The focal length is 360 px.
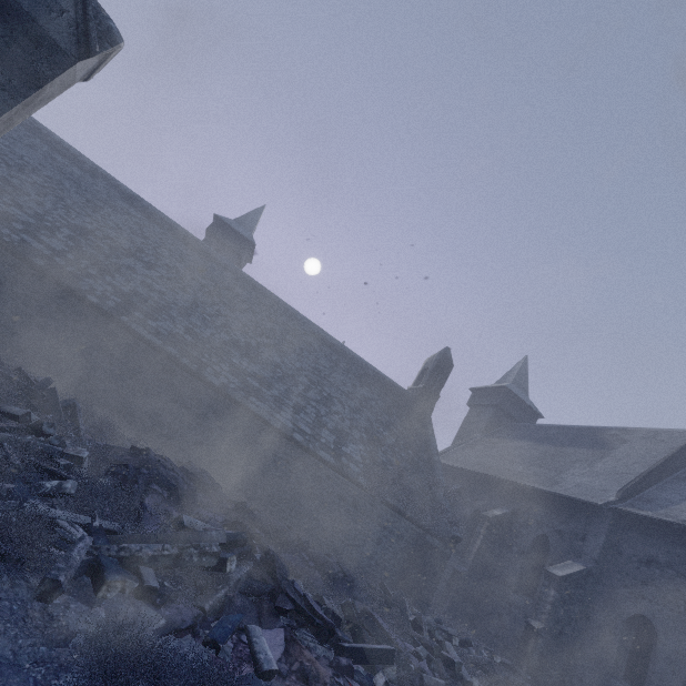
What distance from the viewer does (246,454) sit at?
12.6 meters

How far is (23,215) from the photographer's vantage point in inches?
502

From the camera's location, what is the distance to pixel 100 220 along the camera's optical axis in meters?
15.6

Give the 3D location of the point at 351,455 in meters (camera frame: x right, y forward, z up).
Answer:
(0.33, 14.31, -4.53)

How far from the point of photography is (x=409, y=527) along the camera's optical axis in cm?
1393

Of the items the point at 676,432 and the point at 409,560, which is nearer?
the point at 409,560

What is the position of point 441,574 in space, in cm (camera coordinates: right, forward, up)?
(373, 1363, -881)

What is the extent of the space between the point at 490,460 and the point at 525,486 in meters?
5.01

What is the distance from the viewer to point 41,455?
502 cm

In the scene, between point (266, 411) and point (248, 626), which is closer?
point (248, 626)

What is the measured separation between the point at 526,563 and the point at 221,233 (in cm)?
3113

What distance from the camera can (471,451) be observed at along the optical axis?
2514 cm

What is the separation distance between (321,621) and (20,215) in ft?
52.5

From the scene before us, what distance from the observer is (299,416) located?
46.1ft

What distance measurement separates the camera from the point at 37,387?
8362mm

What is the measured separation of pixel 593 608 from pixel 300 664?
43.7 feet

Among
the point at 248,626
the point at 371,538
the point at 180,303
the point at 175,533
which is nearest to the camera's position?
the point at 248,626

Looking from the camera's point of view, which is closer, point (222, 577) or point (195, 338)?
point (222, 577)

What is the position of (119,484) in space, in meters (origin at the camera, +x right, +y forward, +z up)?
(-3.96, 6.27, -2.51)

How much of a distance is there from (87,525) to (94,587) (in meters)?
1.00

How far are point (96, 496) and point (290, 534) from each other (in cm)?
524

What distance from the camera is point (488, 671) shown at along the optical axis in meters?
10.3

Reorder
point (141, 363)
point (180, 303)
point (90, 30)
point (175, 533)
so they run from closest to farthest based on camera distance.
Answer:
point (90, 30) → point (175, 533) → point (141, 363) → point (180, 303)
